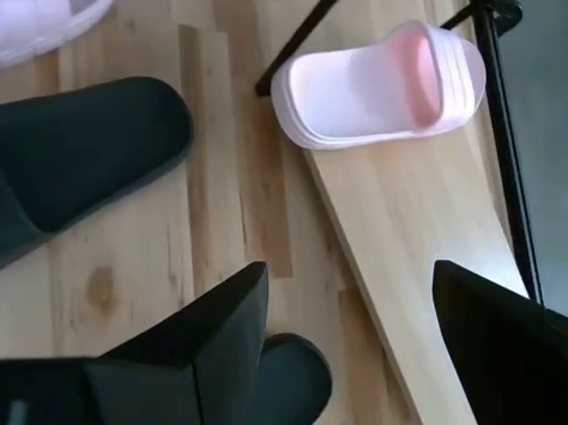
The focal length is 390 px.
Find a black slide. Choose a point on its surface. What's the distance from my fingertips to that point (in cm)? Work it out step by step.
Where the fingertips would meet: pixel (357, 276), depth ≈ 10.9 cm
Black slide: pixel (36, 159), depth ≈ 24.3 cm
Forward = object depth - fingertip depth = 24.3 - 10.9 = 13.4 cm
Right of the fingertips ≈ -18.9 cm
Down from the fingertips ≈ -5.0 cm
Distance = √(forward² + right² + down²) = √(13.4² + (-18.9)² + (-5.0)²) = 23.7 cm
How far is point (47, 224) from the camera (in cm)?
23.3
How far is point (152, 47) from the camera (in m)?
0.328
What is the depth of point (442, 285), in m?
0.098
